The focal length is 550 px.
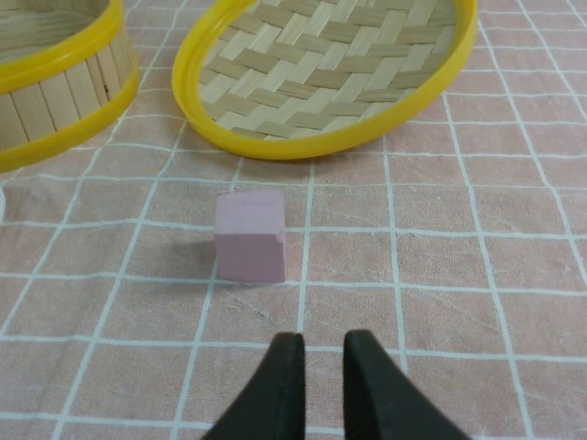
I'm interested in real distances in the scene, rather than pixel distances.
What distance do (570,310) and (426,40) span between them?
0.699ft

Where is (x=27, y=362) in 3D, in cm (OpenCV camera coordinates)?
(-12.3, 6.6, 25.9)

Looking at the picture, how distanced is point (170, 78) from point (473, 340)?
12.87 inches

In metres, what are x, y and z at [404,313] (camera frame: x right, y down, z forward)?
(0.055, 0.046, 0.271)

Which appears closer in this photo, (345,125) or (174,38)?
(345,125)

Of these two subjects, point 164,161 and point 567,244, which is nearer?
point 567,244

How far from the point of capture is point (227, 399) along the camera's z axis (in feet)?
0.79

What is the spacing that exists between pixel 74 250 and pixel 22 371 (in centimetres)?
7.7

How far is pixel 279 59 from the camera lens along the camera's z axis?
44.3cm

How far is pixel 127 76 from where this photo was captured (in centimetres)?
42.7

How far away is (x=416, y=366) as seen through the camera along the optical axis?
0.817 ft

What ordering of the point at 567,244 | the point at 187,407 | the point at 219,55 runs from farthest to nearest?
1. the point at 219,55
2. the point at 567,244
3. the point at 187,407

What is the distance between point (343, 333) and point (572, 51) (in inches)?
14.33

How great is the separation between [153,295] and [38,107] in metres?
0.16

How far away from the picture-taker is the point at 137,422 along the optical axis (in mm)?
234

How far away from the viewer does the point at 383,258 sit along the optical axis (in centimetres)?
29.9

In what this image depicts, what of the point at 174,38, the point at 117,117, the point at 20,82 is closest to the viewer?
the point at 20,82

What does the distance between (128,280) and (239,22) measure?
0.27 meters

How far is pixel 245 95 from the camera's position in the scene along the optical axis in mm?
422

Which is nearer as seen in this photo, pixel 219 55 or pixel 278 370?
pixel 278 370

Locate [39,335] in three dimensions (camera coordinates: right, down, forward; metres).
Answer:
(-0.123, 0.056, 0.269)

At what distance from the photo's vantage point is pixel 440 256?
11.78 inches

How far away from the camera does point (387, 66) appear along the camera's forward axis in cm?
39.5
